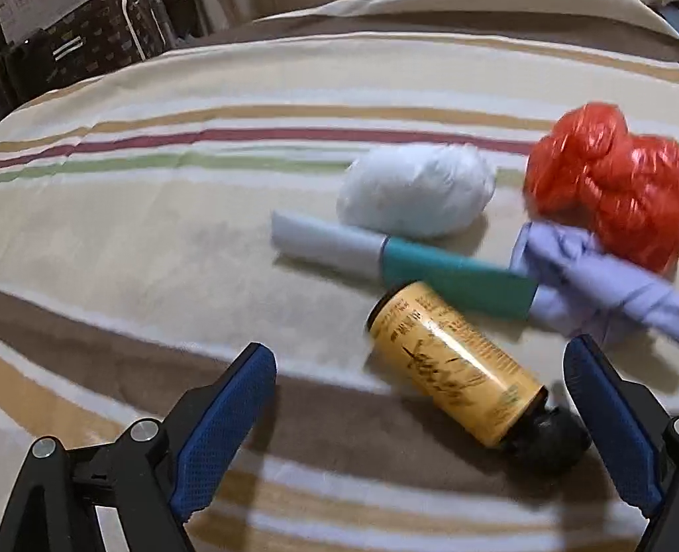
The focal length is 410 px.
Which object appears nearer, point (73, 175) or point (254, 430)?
point (254, 430)

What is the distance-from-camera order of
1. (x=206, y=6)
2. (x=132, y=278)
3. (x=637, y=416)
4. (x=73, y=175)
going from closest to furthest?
(x=637, y=416) → (x=132, y=278) → (x=73, y=175) → (x=206, y=6)

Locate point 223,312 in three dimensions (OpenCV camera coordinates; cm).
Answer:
(-4.4, 1.4, 15.0)

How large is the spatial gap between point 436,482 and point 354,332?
0.056 m

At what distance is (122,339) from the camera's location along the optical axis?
15.2 cm

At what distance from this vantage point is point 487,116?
0.184 metres

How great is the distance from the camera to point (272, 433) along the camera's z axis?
0.401ft

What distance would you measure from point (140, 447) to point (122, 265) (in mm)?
124

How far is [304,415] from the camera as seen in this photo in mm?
124

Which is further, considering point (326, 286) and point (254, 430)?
point (326, 286)

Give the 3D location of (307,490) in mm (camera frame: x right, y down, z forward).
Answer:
(-12, 64, 111)

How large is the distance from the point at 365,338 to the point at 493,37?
0.742 ft

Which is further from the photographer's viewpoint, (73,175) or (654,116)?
(73,175)

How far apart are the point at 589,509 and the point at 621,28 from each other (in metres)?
0.309

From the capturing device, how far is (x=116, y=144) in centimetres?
23.8

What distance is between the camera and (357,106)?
206 mm

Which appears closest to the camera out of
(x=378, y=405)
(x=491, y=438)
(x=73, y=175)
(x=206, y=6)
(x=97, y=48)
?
(x=491, y=438)

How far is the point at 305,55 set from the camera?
0.249m

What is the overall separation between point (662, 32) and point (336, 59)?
250mm

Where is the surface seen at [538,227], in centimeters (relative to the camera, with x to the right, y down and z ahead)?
(6.7, -1.6, 12.5)

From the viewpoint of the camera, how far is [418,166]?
120 millimetres

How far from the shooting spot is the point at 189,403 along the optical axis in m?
0.091

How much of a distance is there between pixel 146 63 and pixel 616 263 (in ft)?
1.205
